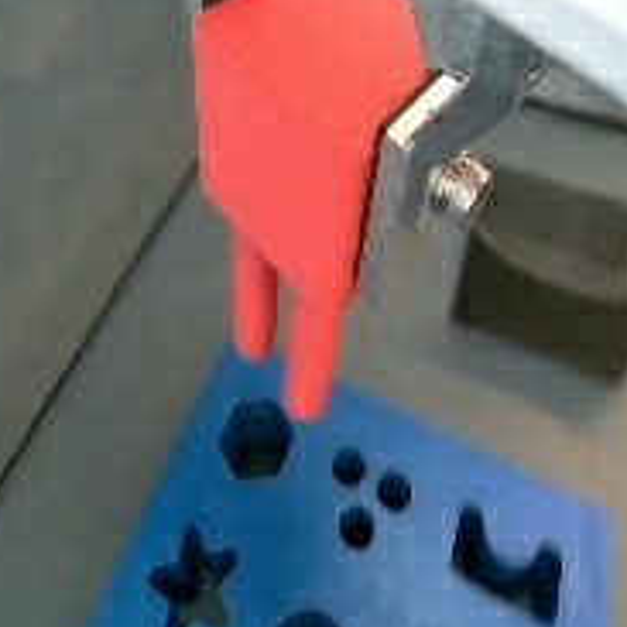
Prompt: From where the camera sits, does the point at <316, 501> lie nearer than the point at <303, 94>?
A) No
B) Yes
Response: A

Prompt: What depth would a depth sensor at the camera report for the point at <392, 8>?
A) 14.0 cm
B) 6.4 cm
Response: A

Prompt: Please report how much more distance separates the camera from the point at <241, 56> than from the point at <491, 70>.
A) 2.6 cm
B) 0.7 cm
C) 1.4 cm
Response: A

